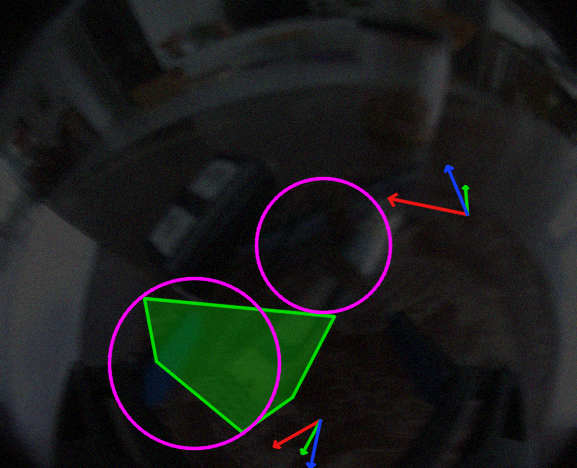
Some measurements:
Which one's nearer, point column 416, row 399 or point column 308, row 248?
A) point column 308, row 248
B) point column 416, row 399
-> B)
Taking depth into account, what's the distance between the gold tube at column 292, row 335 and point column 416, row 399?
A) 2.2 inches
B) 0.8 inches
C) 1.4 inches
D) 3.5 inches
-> D)
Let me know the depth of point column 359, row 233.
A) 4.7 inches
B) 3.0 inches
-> A)
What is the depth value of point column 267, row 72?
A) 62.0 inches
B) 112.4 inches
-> A)
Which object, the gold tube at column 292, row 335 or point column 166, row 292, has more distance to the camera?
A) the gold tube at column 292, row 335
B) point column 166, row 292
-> B)
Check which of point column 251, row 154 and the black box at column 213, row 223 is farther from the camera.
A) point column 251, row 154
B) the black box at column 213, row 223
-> A)
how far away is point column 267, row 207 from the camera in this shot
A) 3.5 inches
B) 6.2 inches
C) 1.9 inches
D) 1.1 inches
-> B)
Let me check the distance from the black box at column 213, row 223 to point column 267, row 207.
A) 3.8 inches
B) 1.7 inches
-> B)
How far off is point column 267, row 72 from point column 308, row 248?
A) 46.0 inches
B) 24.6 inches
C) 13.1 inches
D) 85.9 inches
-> D)
